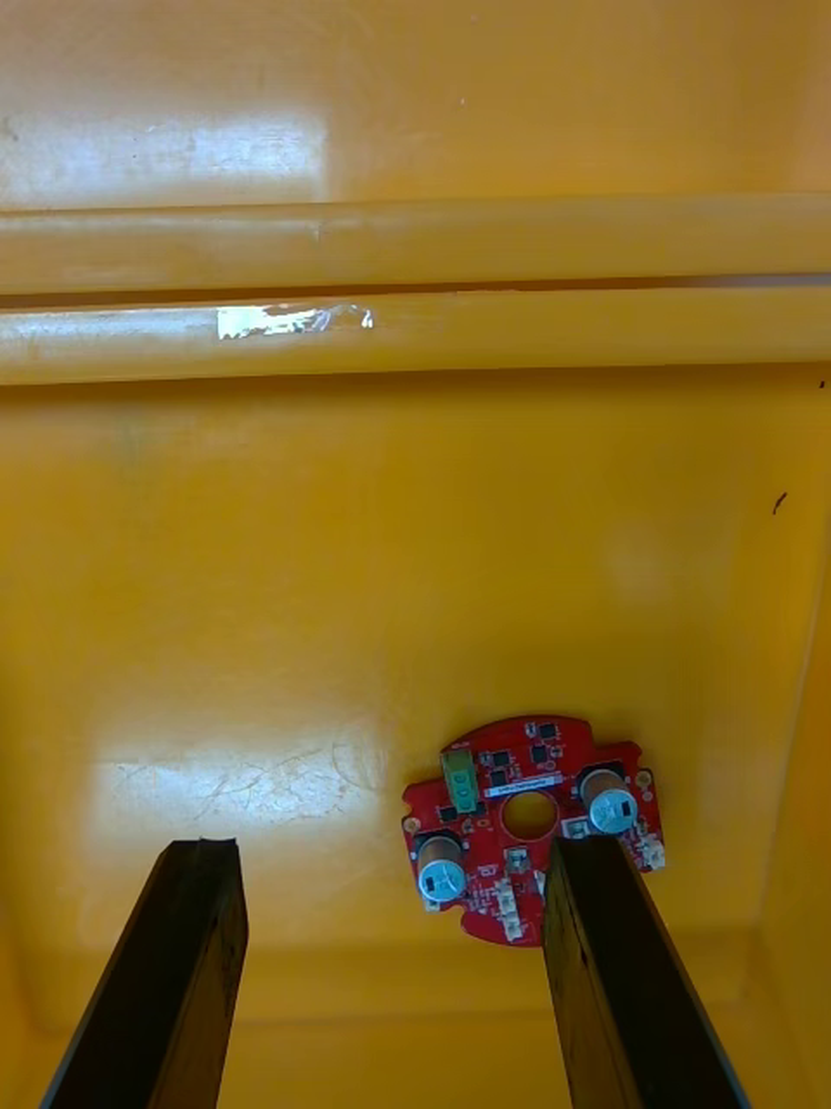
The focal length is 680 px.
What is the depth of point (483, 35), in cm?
17.6
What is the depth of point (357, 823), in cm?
25.3
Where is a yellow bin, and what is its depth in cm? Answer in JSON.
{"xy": [310, 409], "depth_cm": 20.5}
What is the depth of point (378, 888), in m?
0.26
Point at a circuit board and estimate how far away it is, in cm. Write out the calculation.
Location: (502, 884)
Endpoints: (419, 892), (640, 751)
Size in the image = √((640 − 419)² + (892 − 751)²) = 262 px
Real size ≈ 9.1 cm
Depth = focal length × real size / size in the image = 680 × 9.1 / 262 = 23.6 cm
